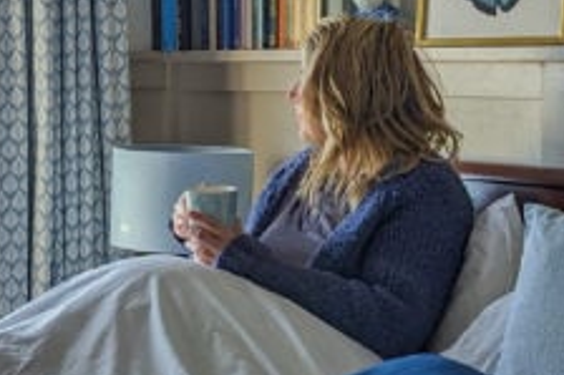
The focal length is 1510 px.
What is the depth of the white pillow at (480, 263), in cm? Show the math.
Edge pixels: (506, 194), (454, 344)
Actual span ≈ 28.7 cm
Apparent span = √((506 − 454)² + (344 − 194)²) = 159 px
Distance from the camera = focal length × actual span ÷ apparent span = 1510 × 28.7 ÷ 159 = 272.6 cm
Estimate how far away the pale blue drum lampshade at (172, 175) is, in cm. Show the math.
Edge pixels: (109, 199), (252, 199)
Actual span ≈ 34.8 cm
Apparent span = 252 − 109 = 143 px
Distance from the camera = focal length × actual span ÷ apparent span = 1510 × 34.8 ÷ 143 = 367.5 cm
